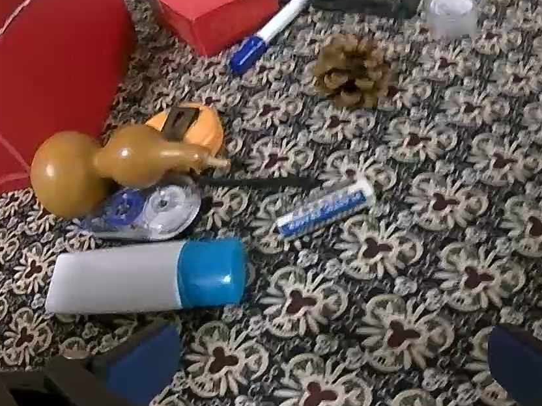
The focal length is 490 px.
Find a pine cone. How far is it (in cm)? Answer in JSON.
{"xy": [351, 77], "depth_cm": 30.6}
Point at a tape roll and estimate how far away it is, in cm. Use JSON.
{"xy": [453, 12], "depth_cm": 35.3}
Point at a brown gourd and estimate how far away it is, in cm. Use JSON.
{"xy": [100, 168], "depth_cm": 27.3}
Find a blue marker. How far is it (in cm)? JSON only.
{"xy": [273, 28], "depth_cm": 38.5}
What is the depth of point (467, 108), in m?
0.311
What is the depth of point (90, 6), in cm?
34.5
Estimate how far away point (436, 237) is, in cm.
25.6
